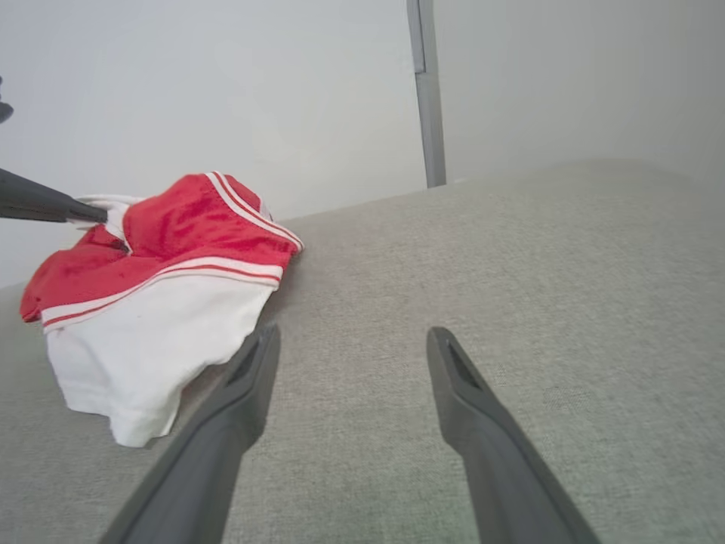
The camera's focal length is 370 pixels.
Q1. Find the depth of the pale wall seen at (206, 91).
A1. ~51.7 centimeters.

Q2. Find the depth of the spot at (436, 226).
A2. ~32.9 centimeters.

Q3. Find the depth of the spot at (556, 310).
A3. ~22.4 centimeters.

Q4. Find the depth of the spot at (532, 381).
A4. ~18.8 centimeters.

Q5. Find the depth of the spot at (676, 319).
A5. ~20.4 centimeters.

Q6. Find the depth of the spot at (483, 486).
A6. ~7.3 centimeters.

